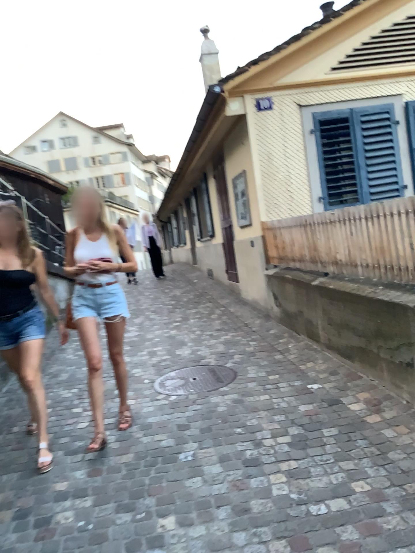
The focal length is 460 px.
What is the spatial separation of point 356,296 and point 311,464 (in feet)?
4.77

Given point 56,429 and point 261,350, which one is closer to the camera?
point 56,429

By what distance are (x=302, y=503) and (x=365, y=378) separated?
5.19 ft

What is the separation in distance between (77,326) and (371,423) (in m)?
1.99

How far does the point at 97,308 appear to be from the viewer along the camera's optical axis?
313cm

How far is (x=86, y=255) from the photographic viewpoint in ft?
10.2

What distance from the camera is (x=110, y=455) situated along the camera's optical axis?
9.16 feet

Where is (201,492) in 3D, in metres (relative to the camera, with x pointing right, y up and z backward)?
(-0.03, -1.12, -2.32)

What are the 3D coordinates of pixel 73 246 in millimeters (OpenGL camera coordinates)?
(-919, 167, -3186)

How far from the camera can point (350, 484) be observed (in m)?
2.27

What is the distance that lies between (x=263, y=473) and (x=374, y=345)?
1.44m

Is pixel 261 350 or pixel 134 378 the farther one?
pixel 261 350

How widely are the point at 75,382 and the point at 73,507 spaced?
2.02m

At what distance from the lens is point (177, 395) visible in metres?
3.68

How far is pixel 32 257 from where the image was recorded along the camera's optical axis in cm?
312

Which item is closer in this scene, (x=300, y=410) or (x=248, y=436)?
(x=248, y=436)

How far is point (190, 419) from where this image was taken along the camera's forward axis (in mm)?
3189

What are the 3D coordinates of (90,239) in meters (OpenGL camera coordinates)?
(-0.79, 0.21, -3.15)

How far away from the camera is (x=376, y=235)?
3301 millimetres

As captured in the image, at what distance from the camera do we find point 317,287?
4.19 m

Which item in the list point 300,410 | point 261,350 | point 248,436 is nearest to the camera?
point 248,436

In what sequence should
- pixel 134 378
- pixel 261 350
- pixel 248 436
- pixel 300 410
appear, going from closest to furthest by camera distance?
1. pixel 248 436
2. pixel 300 410
3. pixel 134 378
4. pixel 261 350

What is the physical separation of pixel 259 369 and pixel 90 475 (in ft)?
6.21
